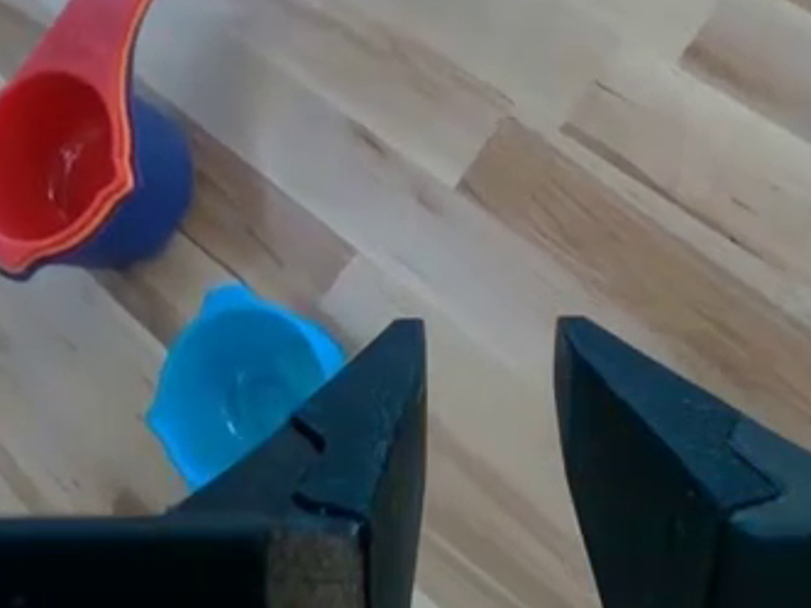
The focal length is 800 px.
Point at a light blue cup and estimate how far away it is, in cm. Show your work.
Location: (252, 357)
Edges: (162, 443), (292, 313)
Size in the image = √((292 - 162)² + (443 - 313)²) = 184 px
True size ≈ 7.2 cm
Distance = focal length × true size / size in the image = 800 × 7.2 / 184 = 31.3 cm
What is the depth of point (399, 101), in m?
0.344
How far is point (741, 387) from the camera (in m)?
0.284
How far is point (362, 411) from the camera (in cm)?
7.5
